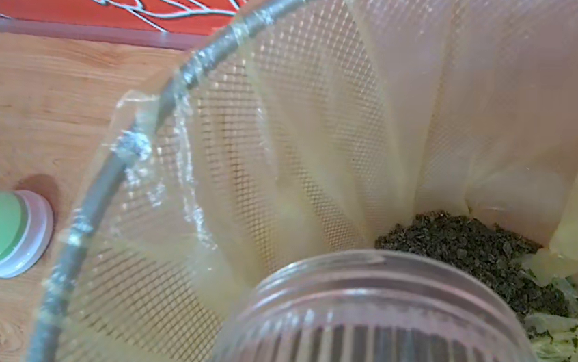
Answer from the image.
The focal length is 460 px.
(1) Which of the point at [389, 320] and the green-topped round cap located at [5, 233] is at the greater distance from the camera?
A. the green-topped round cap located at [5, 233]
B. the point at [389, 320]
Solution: A
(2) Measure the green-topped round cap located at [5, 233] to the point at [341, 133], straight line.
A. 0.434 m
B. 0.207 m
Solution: A
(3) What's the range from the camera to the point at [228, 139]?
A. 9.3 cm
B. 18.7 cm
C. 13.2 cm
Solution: B
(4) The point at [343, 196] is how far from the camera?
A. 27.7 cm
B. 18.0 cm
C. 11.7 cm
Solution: A
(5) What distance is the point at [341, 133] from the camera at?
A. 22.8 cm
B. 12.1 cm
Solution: A
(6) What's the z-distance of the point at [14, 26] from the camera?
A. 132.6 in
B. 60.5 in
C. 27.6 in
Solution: C
